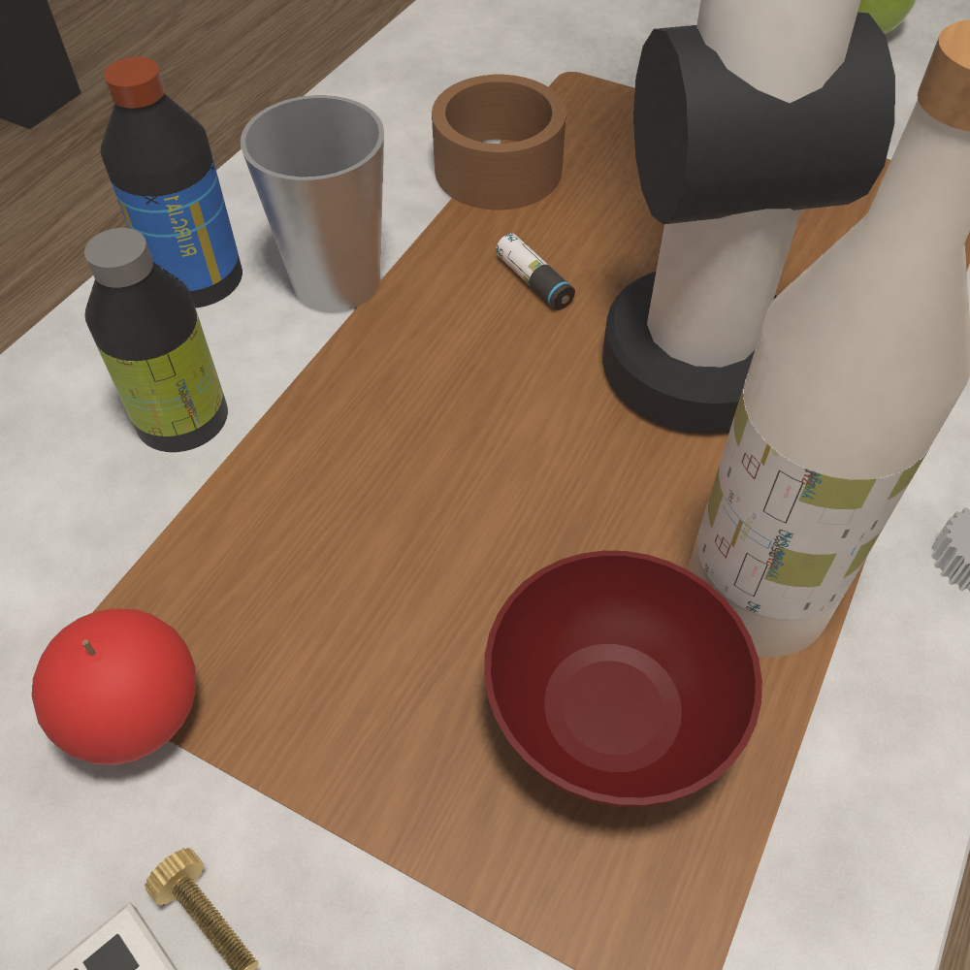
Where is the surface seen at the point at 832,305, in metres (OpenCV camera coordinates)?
(0.119, -0.062, 0.335)

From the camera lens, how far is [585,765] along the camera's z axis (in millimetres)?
454

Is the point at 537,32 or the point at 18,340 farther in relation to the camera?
the point at 537,32

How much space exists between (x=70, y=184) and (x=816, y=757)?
2248 mm

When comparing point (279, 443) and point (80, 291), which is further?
point (80, 291)

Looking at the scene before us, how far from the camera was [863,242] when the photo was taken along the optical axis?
1.062 ft

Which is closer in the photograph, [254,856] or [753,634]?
[254,856]

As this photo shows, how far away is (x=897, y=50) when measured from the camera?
828 millimetres

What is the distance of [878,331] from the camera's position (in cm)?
32.8

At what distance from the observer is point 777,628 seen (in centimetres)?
46.7

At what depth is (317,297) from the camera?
63.0cm

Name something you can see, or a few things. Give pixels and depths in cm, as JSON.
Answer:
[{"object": "bowl", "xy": [623, 678], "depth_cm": 48.1}, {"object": "bolt", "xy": [197, 905], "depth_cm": 40.9}]

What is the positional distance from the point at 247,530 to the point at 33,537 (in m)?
0.12

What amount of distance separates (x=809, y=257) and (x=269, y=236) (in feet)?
1.24

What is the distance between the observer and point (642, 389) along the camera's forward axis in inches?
22.26

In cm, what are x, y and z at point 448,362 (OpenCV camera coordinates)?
(-2.3, -7.7, 61.4)

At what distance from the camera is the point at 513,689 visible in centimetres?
46.0

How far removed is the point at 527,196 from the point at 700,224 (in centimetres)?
23.5
